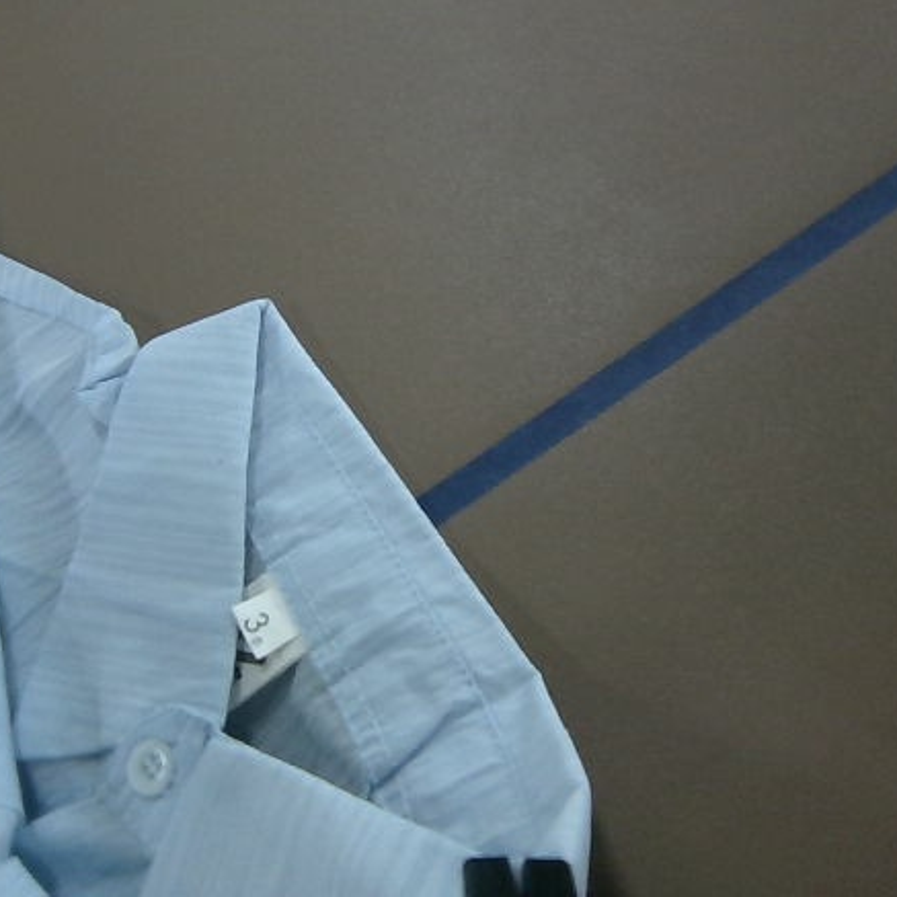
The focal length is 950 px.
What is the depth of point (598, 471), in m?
0.235
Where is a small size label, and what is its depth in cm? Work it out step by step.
Position in the image: (265, 625)
Opposite edges: (252, 596), (279, 649)
Size in pixels = sqrt((279 - 252)**2 + (649 - 596)**2) = 59 px
Physical size ~ 1.4 cm
Depth = focal length * physical size / size in pixels = 950 * 1.4 / 59 = 22.5 cm
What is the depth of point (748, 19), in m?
0.282
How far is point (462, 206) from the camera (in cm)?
28.3
